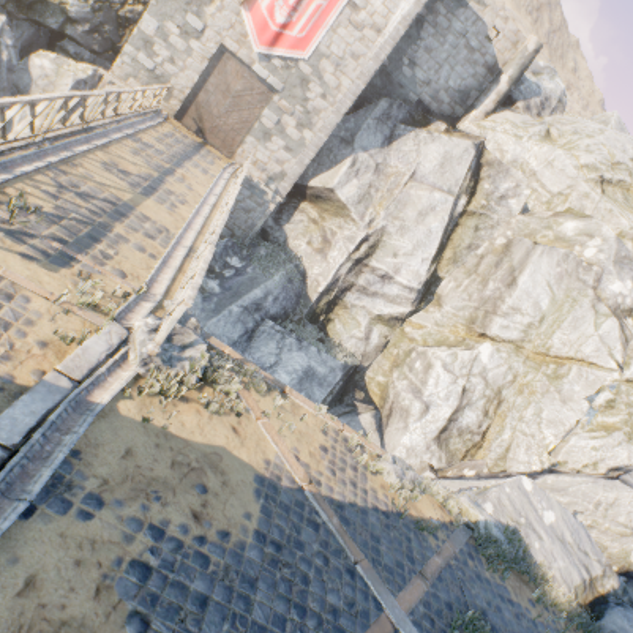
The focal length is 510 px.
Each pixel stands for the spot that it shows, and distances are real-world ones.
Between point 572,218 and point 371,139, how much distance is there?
11.0m

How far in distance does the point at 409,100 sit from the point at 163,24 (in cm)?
1230

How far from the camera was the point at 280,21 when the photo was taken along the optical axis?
22251 millimetres

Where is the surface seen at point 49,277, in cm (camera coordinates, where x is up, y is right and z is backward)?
(63, -413, -866)

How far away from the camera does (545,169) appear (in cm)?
2501

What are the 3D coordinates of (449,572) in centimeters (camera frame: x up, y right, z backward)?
(-458, 241, -887)

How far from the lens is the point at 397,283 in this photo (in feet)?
81.0

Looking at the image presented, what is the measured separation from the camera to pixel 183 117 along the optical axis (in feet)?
79.6

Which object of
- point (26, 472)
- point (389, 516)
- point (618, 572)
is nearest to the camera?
point (26, 472)

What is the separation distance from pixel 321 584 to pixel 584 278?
19.3m

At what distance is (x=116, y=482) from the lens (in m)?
6.38

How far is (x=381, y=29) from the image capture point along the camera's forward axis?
22.7 metres

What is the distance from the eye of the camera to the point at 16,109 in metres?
10.5

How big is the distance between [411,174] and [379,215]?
285 cm

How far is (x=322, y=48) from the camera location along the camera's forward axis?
22956mm

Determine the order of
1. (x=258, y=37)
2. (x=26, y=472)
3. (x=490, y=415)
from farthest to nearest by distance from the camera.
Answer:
(x=258, y=37) > (x=490, y=415) > (x=26, y=472)

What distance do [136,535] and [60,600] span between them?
103 cm

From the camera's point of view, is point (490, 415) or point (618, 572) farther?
point (490, 415)

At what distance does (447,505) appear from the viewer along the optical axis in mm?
10586

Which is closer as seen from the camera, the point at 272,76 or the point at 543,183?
the point at 272,76

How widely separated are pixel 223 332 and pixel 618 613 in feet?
57.3

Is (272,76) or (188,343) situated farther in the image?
(272,76)

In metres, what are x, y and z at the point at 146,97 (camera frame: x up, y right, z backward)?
(8.18, -6.18, -19.77)
